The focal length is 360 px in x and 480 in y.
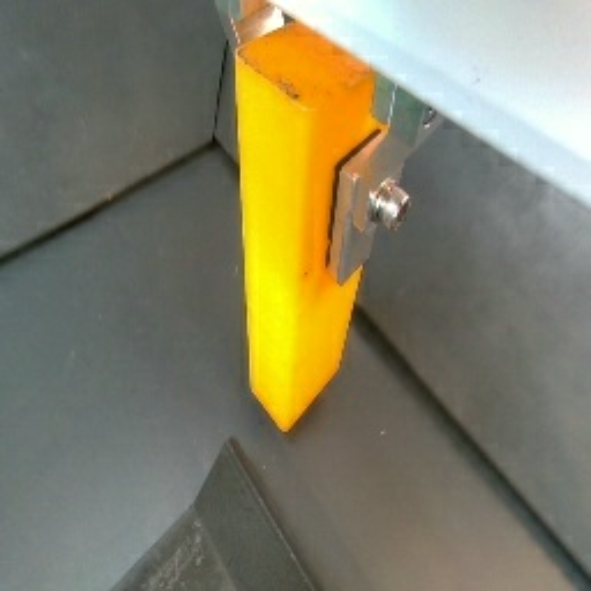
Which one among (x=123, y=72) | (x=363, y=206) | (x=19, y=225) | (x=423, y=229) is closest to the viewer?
(x=363, y=206)

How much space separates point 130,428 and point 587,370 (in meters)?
0.268

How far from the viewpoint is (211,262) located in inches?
11.43

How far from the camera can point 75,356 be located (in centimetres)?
24.5

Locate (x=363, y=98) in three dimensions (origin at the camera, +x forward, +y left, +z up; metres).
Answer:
(0.111, -0.023, 0.046)

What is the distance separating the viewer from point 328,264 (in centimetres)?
14.5

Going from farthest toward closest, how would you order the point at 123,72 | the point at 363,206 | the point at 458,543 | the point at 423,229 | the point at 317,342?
the point at 123,72 → the point at 423,229 → the point at 458,543 → the point at 317,342 → the point at 363,206

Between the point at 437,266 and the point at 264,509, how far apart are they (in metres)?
0.158

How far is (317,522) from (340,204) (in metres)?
0.148

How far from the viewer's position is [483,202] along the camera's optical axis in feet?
0.749

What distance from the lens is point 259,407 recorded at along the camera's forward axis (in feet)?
0.777

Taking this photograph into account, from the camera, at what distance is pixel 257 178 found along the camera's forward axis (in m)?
0.126

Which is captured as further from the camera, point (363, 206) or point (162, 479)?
point (162, 479)

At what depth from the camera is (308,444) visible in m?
0.227

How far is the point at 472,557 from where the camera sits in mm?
202

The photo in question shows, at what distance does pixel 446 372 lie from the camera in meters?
0.233

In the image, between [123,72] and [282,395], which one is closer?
[282,395]

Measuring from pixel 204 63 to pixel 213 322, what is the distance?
0.196 metres

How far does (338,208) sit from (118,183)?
255 millimetres

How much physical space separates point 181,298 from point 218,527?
5.10 inches

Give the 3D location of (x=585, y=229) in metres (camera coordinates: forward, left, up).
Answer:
(0.202, -0.168, 0.029)

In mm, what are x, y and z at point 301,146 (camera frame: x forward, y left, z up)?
(105, -4, 33)

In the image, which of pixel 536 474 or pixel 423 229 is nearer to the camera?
pixel 536 474
